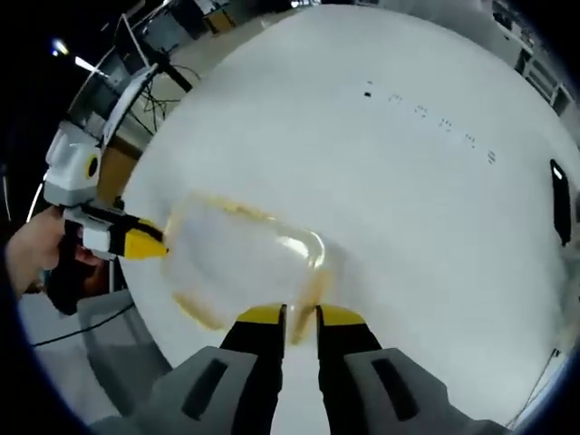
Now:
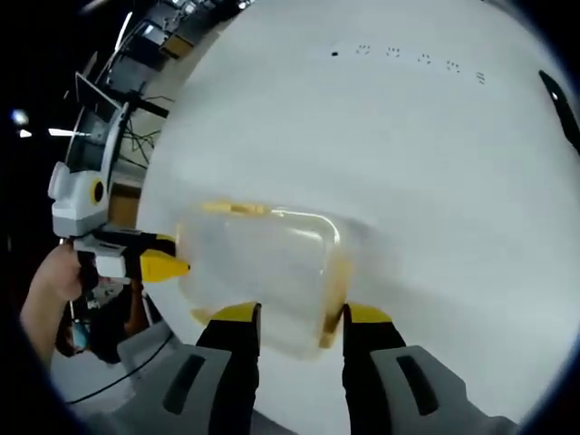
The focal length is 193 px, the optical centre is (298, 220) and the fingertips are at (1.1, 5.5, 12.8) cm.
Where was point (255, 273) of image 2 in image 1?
[237, 268]
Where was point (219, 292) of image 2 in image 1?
[198, 279]
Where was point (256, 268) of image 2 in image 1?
[239, 264]
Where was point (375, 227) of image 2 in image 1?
[355, 256]
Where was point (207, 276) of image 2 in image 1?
[188, 263]
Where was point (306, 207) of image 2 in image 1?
[298, 222]
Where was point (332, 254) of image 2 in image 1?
[314, 269]
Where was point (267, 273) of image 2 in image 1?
[249, 270]
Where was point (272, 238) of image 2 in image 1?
[259, 241]
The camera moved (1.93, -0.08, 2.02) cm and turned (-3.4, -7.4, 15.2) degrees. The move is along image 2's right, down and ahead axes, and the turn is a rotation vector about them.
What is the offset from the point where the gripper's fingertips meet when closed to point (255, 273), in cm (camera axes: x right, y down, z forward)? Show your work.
Same point in image 1: (237, 268)
Lens distortion: small
With the camera's turn undone = (237, 268) rotated by (3.4, 7.4, -15.2) degrees = (276, 265)
Shift in x = 276 - 255 = 21 px
Pixels from centre = 276 - 298 = -22 px
Depth = (focal length * move right - pixels from centre * move ahead) / shift = (193 * 1.93 - (-22) * 2.02) / 21 = (372.49 - (-44.44)) / 21 = 416.93 / 21 = 19.9 cm
Right of the camera: about -4.7 cm
Down from the camera: about 5.6 cm
From the fingertips = (right, down, depth) - fingertips = (-4.7, 5.6, 19.9) - (1.1, 5.5, 12.8) = (-5.8, 0.1, 7.1) cm
Between the fingers? no
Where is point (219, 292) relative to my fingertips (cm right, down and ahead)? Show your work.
Same point in image 1: (198, 279)
Lens distortion: too large to triangulate
Depth: about 22.8 cm
Right of the camera: about -10.4 cm
Down from the camera: about 9.5 cm
From the fingertips = (right, down, depth) - fingertips = (-10.4, 9.5, 22.8) - (1.1, 5.5, 12.8) = (-11.5, 4.0, 10.0) cm
Between the fingers? no
